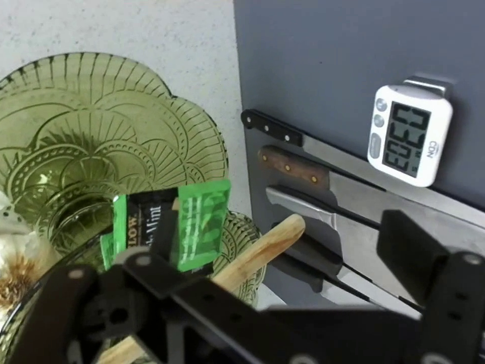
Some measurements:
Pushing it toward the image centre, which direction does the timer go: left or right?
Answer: Left
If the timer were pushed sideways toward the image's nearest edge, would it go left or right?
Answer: Right
